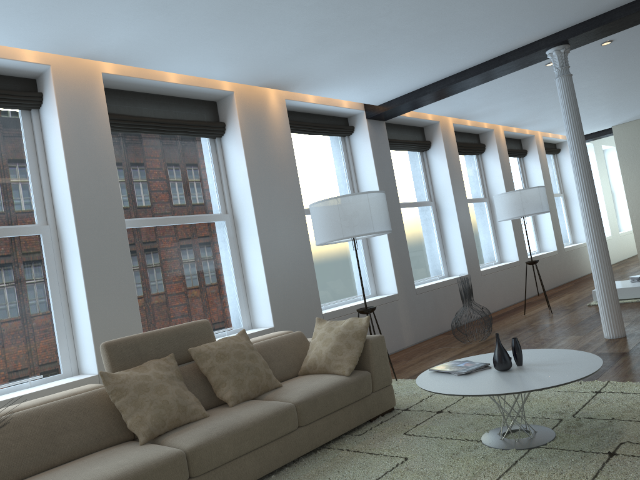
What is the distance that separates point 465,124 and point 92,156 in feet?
20.7

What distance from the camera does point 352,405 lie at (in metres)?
3.78

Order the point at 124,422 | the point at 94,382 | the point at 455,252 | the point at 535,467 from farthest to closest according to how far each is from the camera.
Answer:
1. the point at 455,252
2. the point at 94,382
3. the point at 124,422
4. the point at 535,467

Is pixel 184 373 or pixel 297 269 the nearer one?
pixel 184 373

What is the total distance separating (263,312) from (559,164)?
383 inches

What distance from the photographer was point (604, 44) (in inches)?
235

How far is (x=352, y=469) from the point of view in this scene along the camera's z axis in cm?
311

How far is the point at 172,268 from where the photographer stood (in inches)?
197

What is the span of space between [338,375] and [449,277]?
466 centimetres

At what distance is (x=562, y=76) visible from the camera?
5.46 metres

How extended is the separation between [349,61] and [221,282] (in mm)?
2419

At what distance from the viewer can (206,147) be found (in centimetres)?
554

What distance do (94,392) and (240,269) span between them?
8.12ft

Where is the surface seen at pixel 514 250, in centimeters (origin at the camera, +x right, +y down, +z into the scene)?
(336, 18, 961)

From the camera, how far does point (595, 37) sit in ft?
17.6

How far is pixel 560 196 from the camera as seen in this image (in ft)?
40.9

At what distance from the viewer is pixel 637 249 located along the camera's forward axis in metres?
11.5

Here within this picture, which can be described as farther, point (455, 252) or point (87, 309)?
point (455, 252)

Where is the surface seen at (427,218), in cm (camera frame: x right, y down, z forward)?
(161, -32, 827)

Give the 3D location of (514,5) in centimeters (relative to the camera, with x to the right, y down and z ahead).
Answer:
(160, -192, 455)

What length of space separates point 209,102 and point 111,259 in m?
2.07

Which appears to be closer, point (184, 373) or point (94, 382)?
point (184, 373)

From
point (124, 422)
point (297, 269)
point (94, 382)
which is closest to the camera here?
point (124, 422)
